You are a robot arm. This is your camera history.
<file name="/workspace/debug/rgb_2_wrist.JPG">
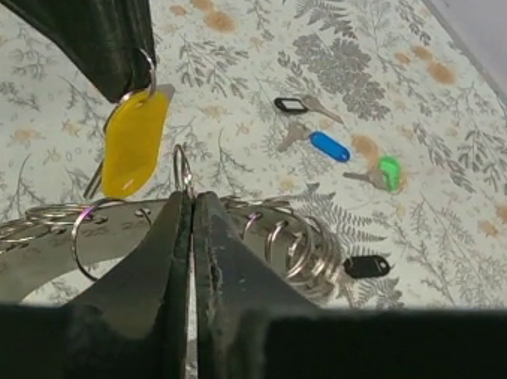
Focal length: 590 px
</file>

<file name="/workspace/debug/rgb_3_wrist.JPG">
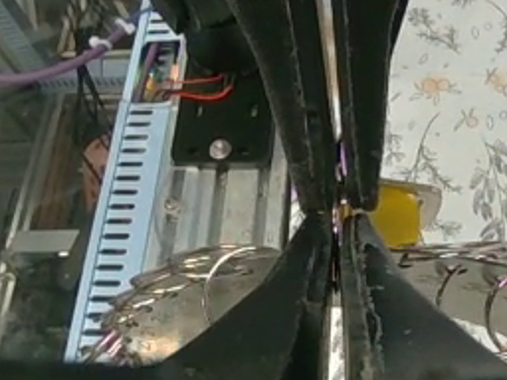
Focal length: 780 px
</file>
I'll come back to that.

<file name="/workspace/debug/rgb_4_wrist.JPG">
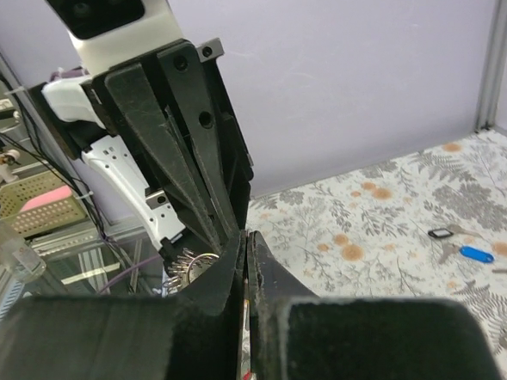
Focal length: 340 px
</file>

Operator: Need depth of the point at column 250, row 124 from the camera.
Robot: Somewhere near 31.2 inches.
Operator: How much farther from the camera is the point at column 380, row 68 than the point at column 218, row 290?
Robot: The point at column 380, row 68 sits 27.1 inches further back.
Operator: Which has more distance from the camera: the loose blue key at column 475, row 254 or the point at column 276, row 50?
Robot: Looks like the point at column 276, row 50.
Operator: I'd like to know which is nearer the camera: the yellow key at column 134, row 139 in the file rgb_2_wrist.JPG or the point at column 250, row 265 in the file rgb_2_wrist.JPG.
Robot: That's the point at column 250, row 265 in the file rgb_2_wrist.JPG.
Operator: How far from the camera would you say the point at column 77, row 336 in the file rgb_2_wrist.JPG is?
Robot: It's 1.3 inches away.
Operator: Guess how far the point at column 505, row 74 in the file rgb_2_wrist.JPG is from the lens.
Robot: It's 32.2 inches away.
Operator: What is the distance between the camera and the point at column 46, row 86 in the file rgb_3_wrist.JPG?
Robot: I'd estimate 24.0 inches.
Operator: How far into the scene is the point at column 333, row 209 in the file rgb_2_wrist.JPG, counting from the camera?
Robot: It's about 23.8 inches away.
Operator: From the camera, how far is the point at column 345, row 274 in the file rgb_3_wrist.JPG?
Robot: About 4.5 inches from the camera.
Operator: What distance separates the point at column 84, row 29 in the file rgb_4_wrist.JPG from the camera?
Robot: Its depth is about 6.1 inches.
